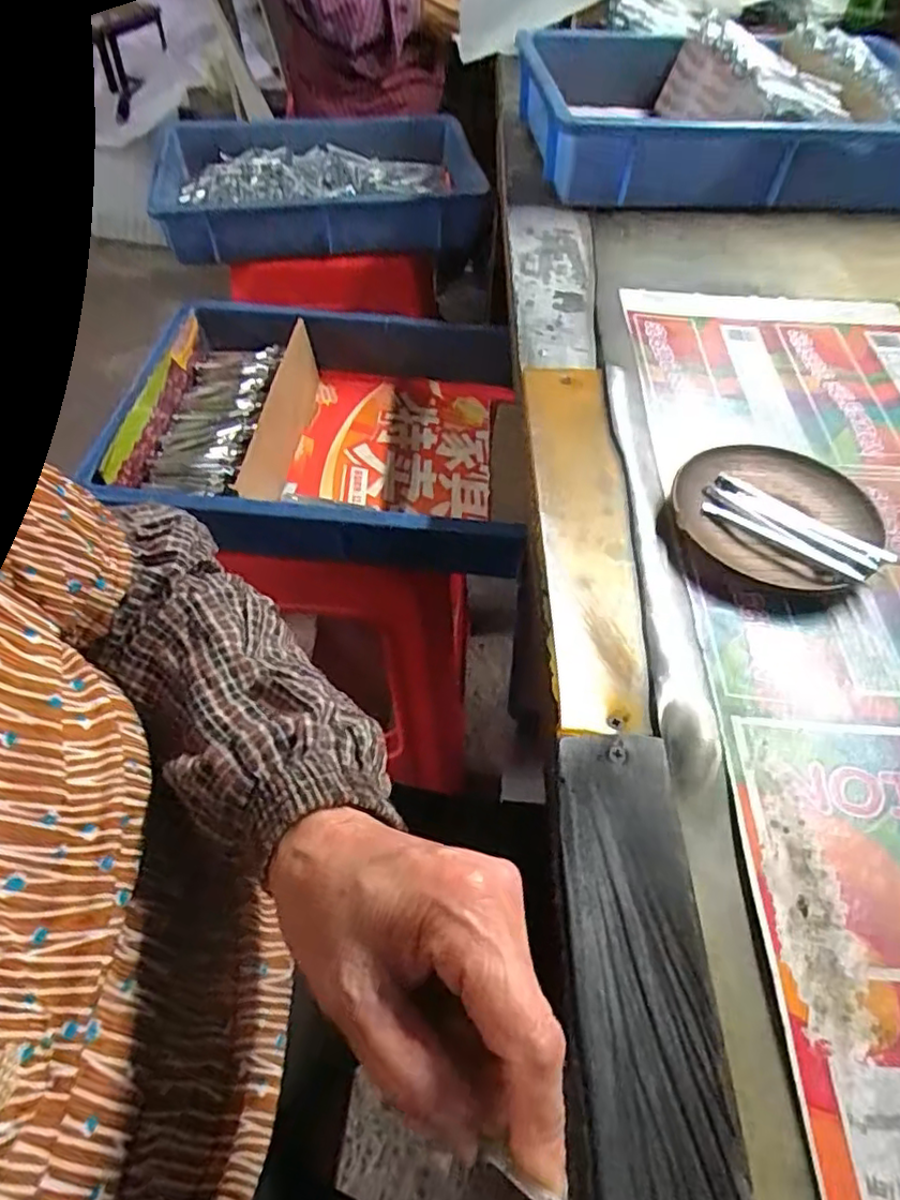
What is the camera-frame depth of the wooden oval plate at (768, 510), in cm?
40.0
